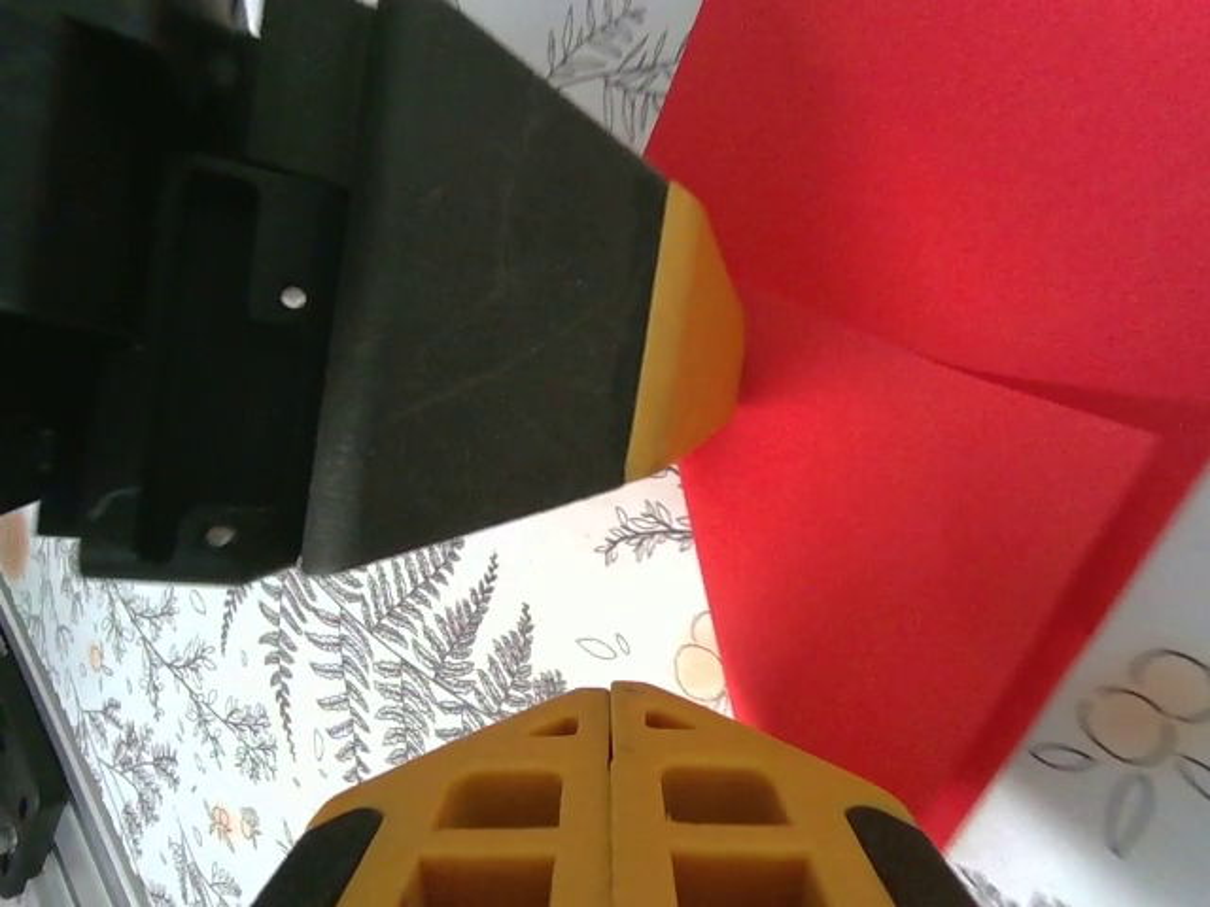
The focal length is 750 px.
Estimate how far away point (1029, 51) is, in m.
0.100
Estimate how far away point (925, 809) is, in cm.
10.8
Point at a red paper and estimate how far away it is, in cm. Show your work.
Pixel: (900, 511)
Endpoints: (690, 495), (1045, 626)
Apparent span = sqrt((1045 - 690)^2 + (626 - 495)^2) = 378 px
Physical span: about 5.6 cm
Distance from the camera = focal length * physical span / apparent span = 750 * 5.6 / 378 = 11.1 cm
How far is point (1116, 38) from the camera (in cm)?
9.4
